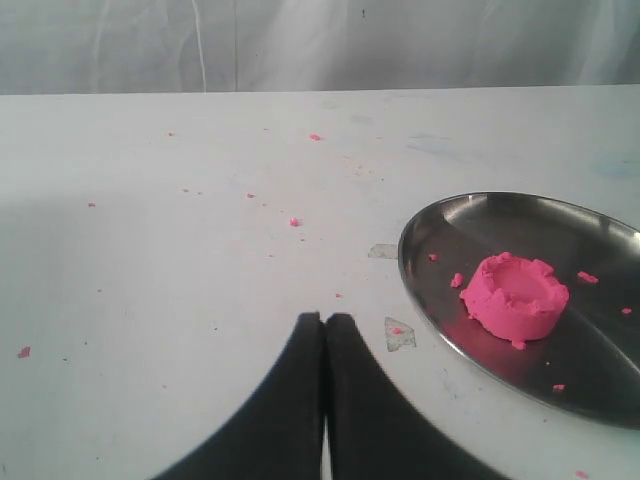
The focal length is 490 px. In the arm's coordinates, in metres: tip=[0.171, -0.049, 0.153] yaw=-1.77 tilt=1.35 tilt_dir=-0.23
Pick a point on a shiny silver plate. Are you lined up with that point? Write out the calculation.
Shiny silver plate: pixel (590, 355)
Where the gripper would land, going straight down: below the image
Error right in the image: about 0.207 m
Error up in the image: about 0.152 m
Image right, in the arm's axes = (cos(yaw), sin(yaw)) = (cos(-1.77), sin(-1.77)) = (-0.198, -0.980)
Image up, in the arm's axes = (-sin(yaw), cos(yaw)) = (0.980, -0.198)
Move = error right * image right + error up * image up = 0.207 * (-0.198, -0.980) + 0.152 * (0.980, -0.198) = (0.108, -0.233) m
New position = tip + move = (0.171, -0.049) + (0.108, -0.233) = (0.279, -0.282) m
Length of the move = sqrt(0.108^2 + (-0.233)^2) = 0.257 m
Lined up (within 0.02 m)? 0.257 >= 0.02, so no
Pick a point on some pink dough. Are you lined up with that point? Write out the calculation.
Pink dough: pixel (514, 295)
Where the gripper would land, going straight down: below the image
Error right in the image: about 0.153 m
Error up in the image: about 0.177 m
Image right, in the arm's axes = (cos(yaw), sin(yaw)) = (cos(-1.77), sin(-1.77)) = (-0.198, -0.980)
Image up, in the arm's axes = (-sin(yaw), cos(yaw)) = (0.980, -0.198)
Move = error right * image right + error up * image up = 0.153 * (-0.198, -0.980) + 0.177 * (0.980, -0.198) = (0.143, -0.185) m
New position = tip + move = (0.171, -0.049) + (0.143, -0.185) = (0.314, -0.234) m
Length of the move = sqrt(0.143^2 + (-0.185)^2) = 0.234 m
Lined up (within 0.02 m)? 0.234 >= 0.02, so no
